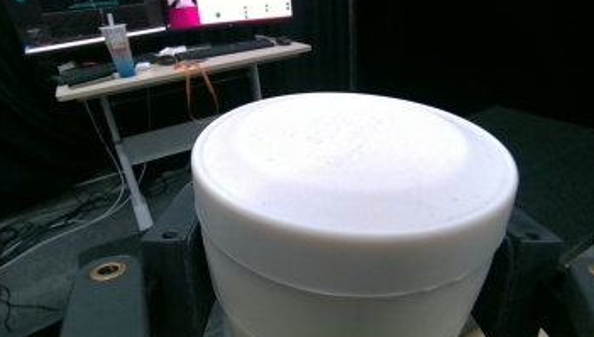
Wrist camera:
nearer the camera? the point at column 357, row 271 or the point at column 124, row 56
Format: JSON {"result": "point at column 357, row 271"}
Give me the direct distance from the point at column 151, row 170 to the point at column 361, row 253. I need it in centimeters. Format: JSON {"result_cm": 208}
Estimate the real-world distance between the point at column 244, row 170 and the point at column 581, row 209. I need it in centimeters. Format: JSON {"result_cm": 29}
checking depth order, the point at column 581, row 209 or the point at column 244, row 170 nearer the camera? Format: JSON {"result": "point at column 244, row 170"}
Which sits in front relative to the camera, the point at column 151, row 170 or the point at column 136, row 278? Format: JSON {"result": "point at column 136, row 278"}
